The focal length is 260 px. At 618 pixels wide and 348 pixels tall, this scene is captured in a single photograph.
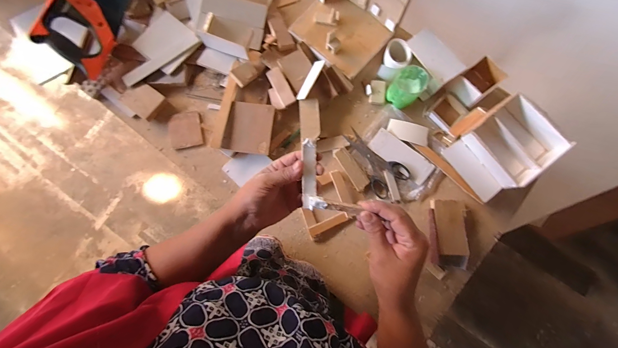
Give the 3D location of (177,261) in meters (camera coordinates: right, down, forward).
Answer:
(-0.174, 0.115, 0.347)

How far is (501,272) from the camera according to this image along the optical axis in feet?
4.906

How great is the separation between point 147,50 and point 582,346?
7.263ft

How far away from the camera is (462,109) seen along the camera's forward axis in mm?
542

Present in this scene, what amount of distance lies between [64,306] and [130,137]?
1.397 m

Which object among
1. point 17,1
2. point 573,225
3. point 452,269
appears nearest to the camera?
point 452,269

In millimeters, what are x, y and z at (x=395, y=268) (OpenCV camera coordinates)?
(96, 105, 292)

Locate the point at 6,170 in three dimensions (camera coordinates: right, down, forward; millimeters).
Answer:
(-1688, -19, 1457)

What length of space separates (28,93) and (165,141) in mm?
1656

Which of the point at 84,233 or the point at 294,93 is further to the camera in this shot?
the point at 84,233

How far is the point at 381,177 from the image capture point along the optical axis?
0.519m

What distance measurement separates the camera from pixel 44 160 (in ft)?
4.698

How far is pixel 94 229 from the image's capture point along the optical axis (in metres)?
1.356

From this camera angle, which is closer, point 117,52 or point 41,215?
point 117,52

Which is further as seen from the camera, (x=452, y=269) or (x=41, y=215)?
(x=41, y=215)

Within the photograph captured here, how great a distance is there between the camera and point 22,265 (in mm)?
1366

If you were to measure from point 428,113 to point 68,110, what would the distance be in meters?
1.861

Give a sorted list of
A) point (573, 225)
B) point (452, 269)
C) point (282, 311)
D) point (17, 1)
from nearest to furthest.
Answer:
point (282, 311) → point (452, 269) → point (17, 1) → point (573, 225)

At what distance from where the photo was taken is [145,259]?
13.73 inches

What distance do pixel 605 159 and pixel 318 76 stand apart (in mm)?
1115

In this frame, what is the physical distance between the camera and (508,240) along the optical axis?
148.7 centimetres

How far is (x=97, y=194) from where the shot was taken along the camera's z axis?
140.7 cm

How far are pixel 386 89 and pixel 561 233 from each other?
154.9cm
